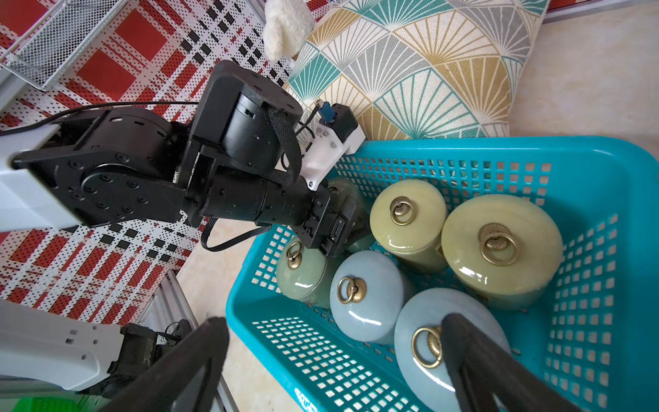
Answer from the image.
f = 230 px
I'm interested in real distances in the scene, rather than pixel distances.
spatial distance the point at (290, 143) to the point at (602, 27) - 46.8 centimeters.
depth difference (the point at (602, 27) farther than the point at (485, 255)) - 14.2 centimeters.
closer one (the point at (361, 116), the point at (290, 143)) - The point at (290, 143).
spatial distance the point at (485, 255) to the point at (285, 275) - 21.0 centimeters.
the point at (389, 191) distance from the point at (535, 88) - 27.0 centimeters.
